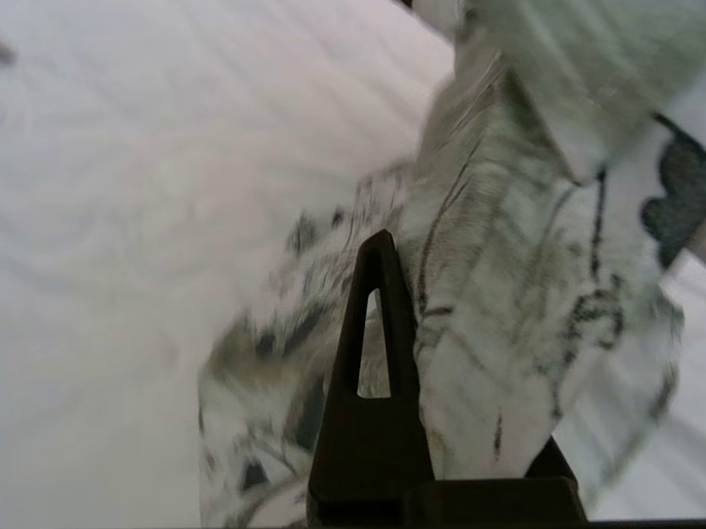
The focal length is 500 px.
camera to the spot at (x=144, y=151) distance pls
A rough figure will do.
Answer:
45 centimeters.
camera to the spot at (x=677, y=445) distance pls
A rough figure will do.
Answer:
36 centimeters.
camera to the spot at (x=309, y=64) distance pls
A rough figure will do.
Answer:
59 centimeters.
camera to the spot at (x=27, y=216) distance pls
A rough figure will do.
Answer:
39 centimeters.
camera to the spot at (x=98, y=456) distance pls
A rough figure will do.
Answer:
30 centimeters.
